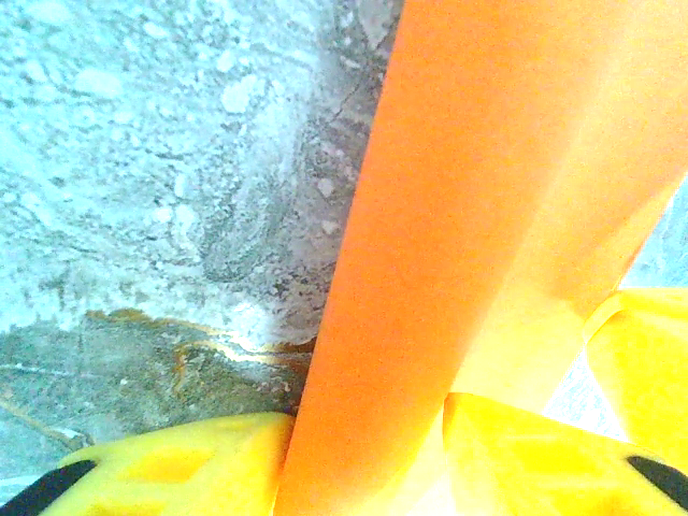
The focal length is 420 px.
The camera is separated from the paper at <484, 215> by seventy millimetres.
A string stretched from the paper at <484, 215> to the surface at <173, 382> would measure sixty millimetres.
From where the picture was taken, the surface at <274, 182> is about sixty-one millimetres away.
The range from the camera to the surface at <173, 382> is seventy-three millimetres.
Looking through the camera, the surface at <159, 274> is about sixty-two millimetres away.
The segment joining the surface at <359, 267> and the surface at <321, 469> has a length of forty-five millimetres.
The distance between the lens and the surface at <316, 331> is seventy-nine millimetres.
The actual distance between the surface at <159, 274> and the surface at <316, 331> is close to thirty millimetres.
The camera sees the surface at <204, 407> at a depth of seventy-eight millimetres.
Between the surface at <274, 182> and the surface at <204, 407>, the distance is forty-six millimetres.
